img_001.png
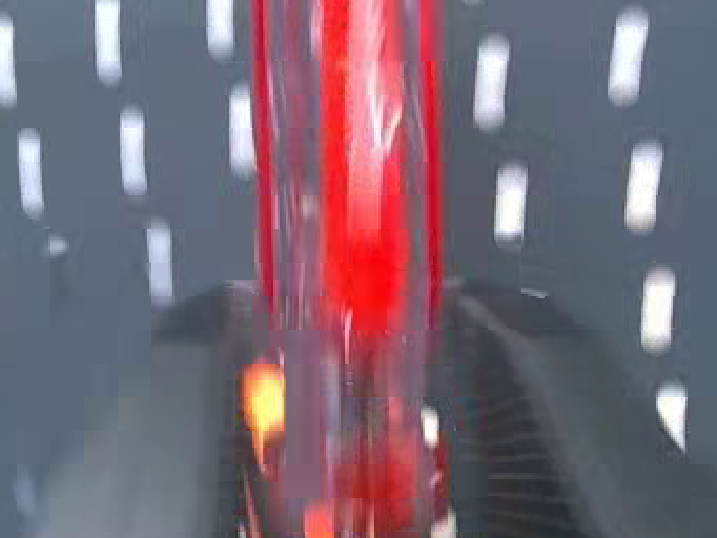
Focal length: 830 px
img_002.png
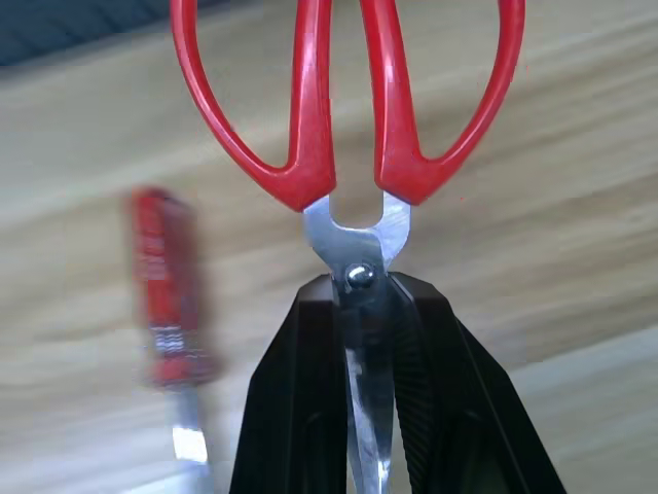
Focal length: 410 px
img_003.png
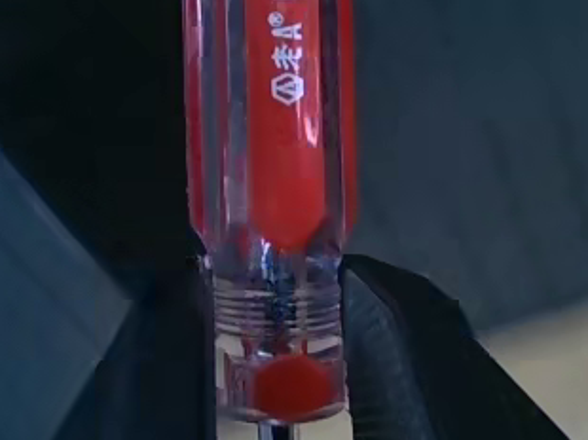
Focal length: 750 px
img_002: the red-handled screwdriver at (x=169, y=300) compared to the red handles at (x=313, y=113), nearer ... the red handles
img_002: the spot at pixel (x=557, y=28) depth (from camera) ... 0.208 m
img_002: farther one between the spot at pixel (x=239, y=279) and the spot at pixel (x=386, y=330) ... the spot at pixel (x=239, y=279)
